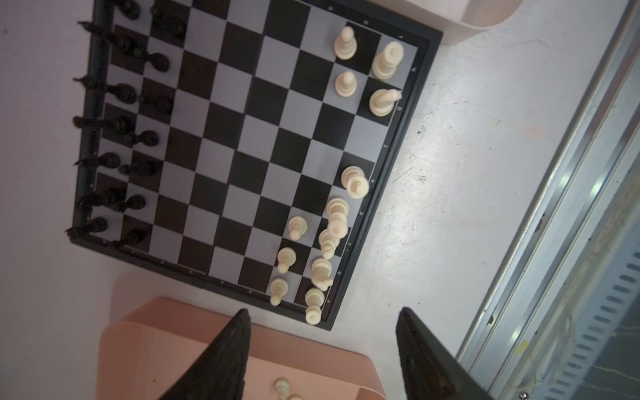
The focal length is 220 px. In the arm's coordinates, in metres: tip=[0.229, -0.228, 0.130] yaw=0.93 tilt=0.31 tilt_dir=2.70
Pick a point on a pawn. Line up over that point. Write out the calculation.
Pawn: pixel (345, 45)
Where the gripper would land: (324, 255)
Error right in the picture ≈ 0.013 m
Error up in the picture ≈ 0.138 m
Picture right, in the arm's axes = (cos(yaw), sin(yaw)) = (cos(0.93), sin(0.93)) = (0.598, 0.802)
Picture up, in the arm's axes = (-sin(yaw), cos(yaw)) = (-0.802, 0.598)
Move = error right * picture right + error up * picture up = 0.013 * (0.598, 0.802) + 0.138 * (-0.802, 0.598) = (-0.103, 0.093) m
New position = tip + move = (0.229, -0.228) + (-0.103, 0.093) = (0.126, -0.135) m
Distance to move = sqrt((-0.103)^2 + 0.093^2) = 0.139 m
Lined up to begin with (within 0.02 m)? 0.139 >= 0.02, so no
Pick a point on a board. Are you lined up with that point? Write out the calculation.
Board: pixel (261, 134)
Where the gripper would land: (324, 255)
Error right in the picture ≈ -0.053 m
Error up in the picture ≈ 0.084 m
Picture right, in the arm's axes = (cos(yaw), sin(yaw)) = (cos(0.93), sin(0.93)) = (0.598, 0.802)
Picture up, in the arm's axes = (-sin(yaw), cos(yaw)) = (-0.802, 0.598)
Move = error right * picture right + error up * picture up = -0.053 * (0.598, 0.802) + 0.084 * (-0.802, 0.598) = (-0.099, 0.008) m
New position = tip + move = (0.229, -0.228) + (-0.099, 0.008) = (0.130, -0.220) m
Distance to move = sqrt((-0.099)^2 + 0.008^2) = 0.099 m
Lined up (within 0.02 m)? 0.099 >= 0.02, so no
